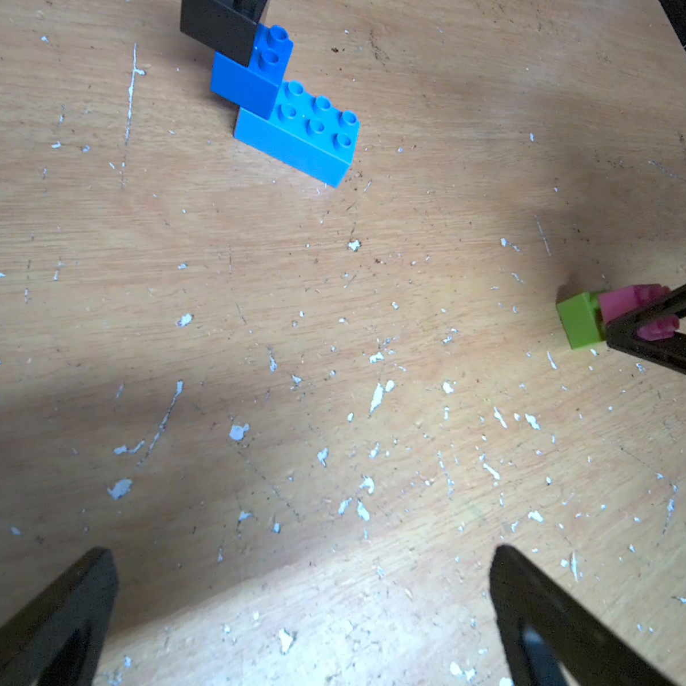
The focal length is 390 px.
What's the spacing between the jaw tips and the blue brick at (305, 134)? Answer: 18.8 centimeters.
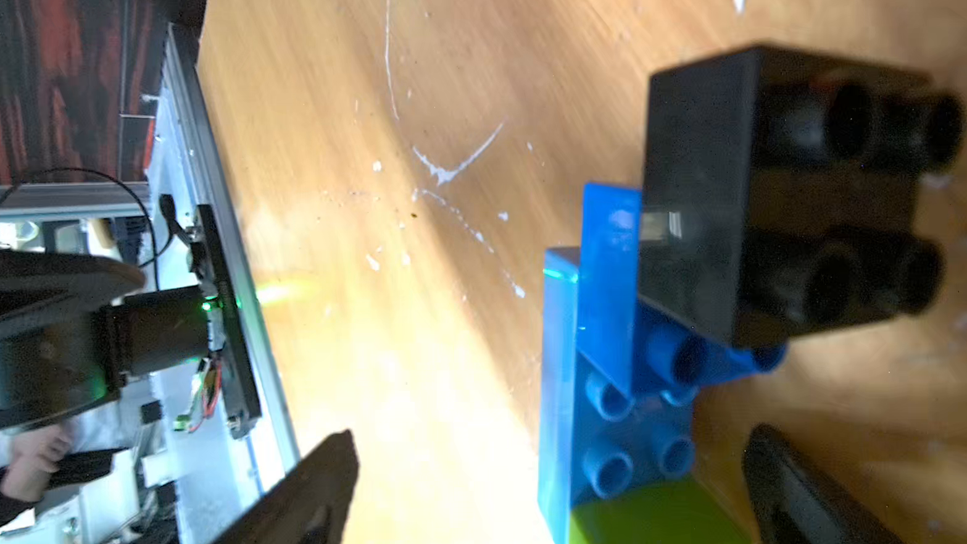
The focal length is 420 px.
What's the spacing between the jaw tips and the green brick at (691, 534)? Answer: 3.4 centimeters.
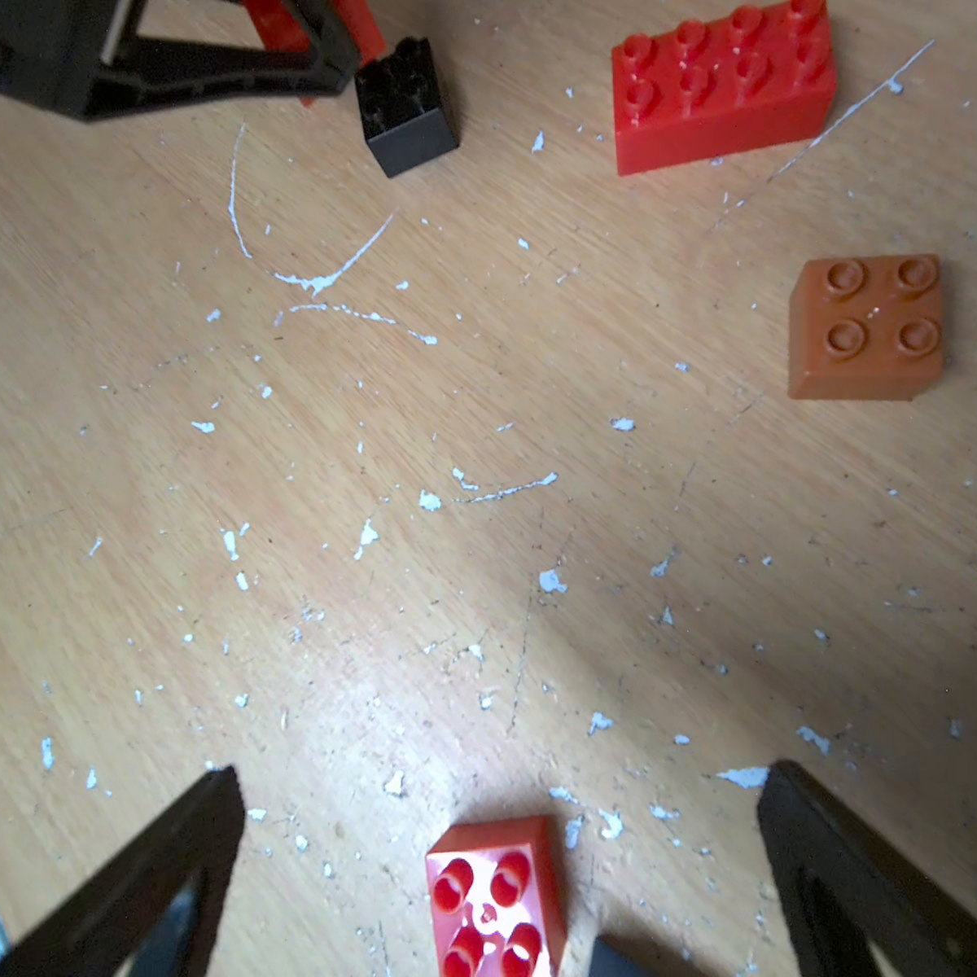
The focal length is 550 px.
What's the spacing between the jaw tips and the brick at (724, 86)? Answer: 19.5 centimeters.
